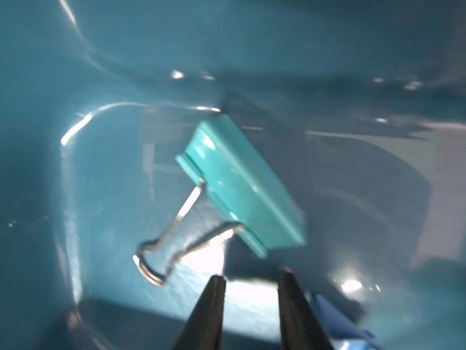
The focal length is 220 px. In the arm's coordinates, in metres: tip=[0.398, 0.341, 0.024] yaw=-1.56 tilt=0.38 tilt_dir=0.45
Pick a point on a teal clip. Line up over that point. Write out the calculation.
Teal clip: at (243, 183)
Going straight down, the gripper lands at: (251, 279)
Gap right in the image: about -0.004 m
Gap up in the image: about 0.043 m
Image right, in the arm's axes = (cos(yaw), sin(yaw)) = (cos(-1.56), sin(-1.56)) = (0.011, -1.000)
Image up, in the arm's axes = (-sin(yaw), cos(yaw)) = (1.000, 0.011)
Move = gap right * image right + gap up * image up = -0.004 * (0.011, -1.000) + 0.043 * (1.000, 0.011) = (0.043, 0.004) m
Target = tip + move = (0.398, 0.341) + (0.043, 0.004) = (0.441, 0.345) m
Distance to move = sqrt(0.043^2 + 0.004^2) = 0.043 m
Lined up before the move (within 0.02 m)? 0.043 >= 0.02, so no
